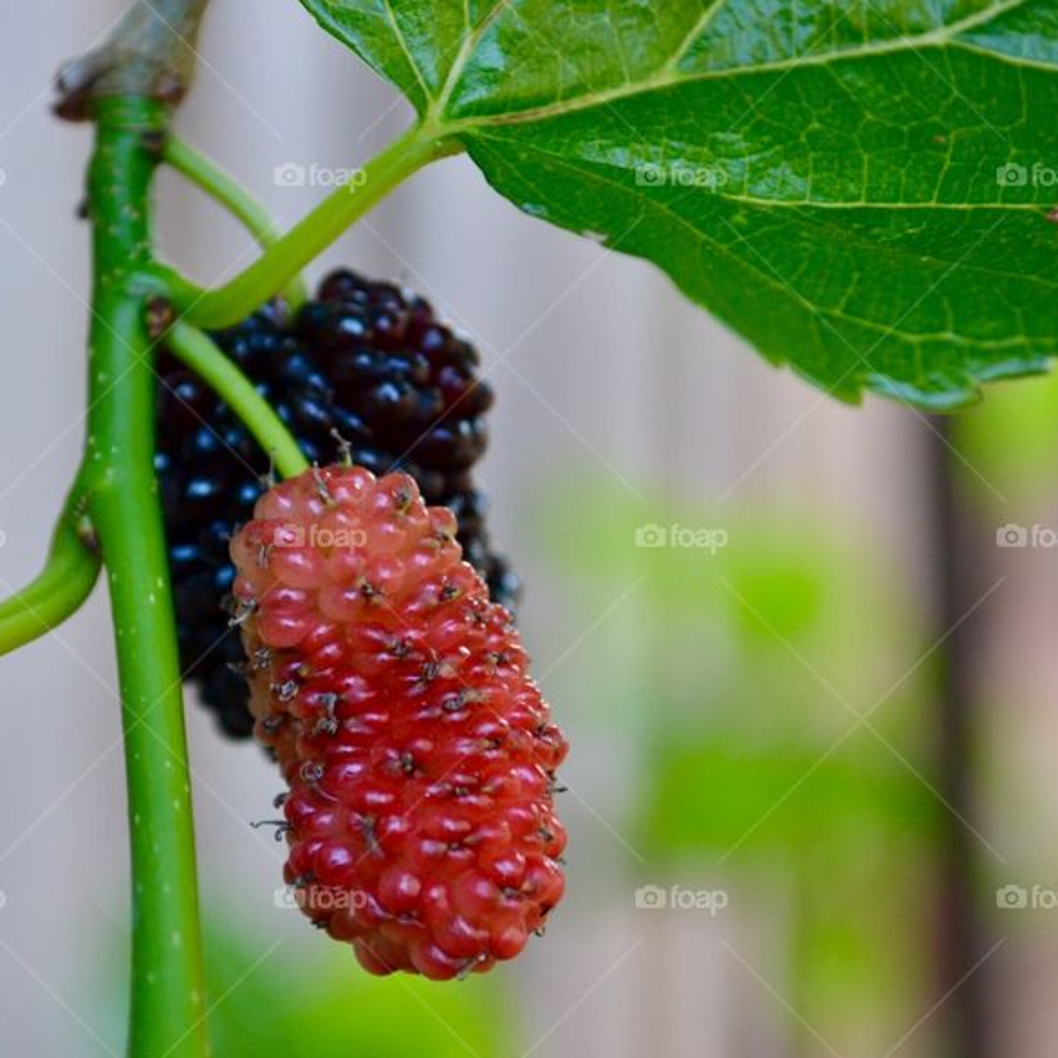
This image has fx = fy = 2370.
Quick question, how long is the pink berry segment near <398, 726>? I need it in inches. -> roughly 0.9 inches
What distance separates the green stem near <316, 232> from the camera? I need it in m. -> roughly 0.110 metres
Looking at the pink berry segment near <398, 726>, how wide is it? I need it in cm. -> roughly 1.2 centimetres
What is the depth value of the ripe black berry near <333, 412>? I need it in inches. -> roughly 5.0 inches
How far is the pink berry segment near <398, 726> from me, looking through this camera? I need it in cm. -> roughly 10.9 centimetres
